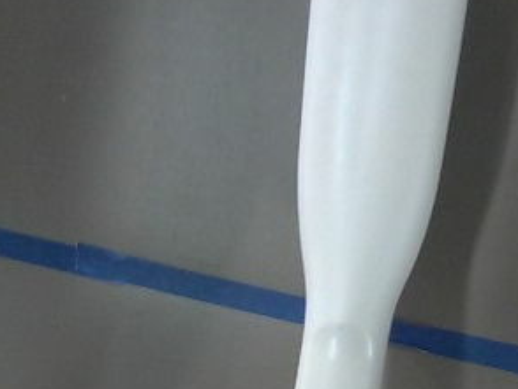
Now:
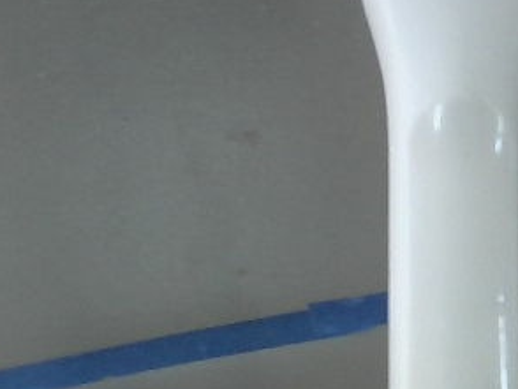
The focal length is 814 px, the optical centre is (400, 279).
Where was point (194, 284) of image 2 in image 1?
out of view
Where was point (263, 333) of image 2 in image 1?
[30, 249]
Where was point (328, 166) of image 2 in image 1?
[137, 139]
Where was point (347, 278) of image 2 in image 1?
[118, 236]
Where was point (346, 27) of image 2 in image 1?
[195, 36]
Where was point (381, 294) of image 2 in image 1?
[139, 260]
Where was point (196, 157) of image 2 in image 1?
[29, 82]
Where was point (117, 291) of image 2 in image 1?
out of view
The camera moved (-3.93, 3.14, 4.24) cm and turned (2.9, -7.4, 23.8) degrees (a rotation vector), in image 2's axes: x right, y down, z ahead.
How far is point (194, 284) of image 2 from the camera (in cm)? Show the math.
In image 1: out of view, so can't triangulate
Depth ≈ 24.4 cm
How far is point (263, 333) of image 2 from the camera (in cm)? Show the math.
In image 1: (30, 249)
Lens distortion: small
Corrected for the turn = (30, 249) rotated by (-2.9, 7.4, -23.8) degrees = (173, 414)
Parallax in x = 173 − 263 = -90 px
Pixels from centre = 173 − 400 = -227 px
Depth = (focal length × move right − pixels from centre × move ahead) / parallax = (814 × (-3.93) − (-227) × 4.24) / (-90) = (-3199.02 − (-962.48)) / (-90) = -2236.54 / (-90) = 24.9 cm
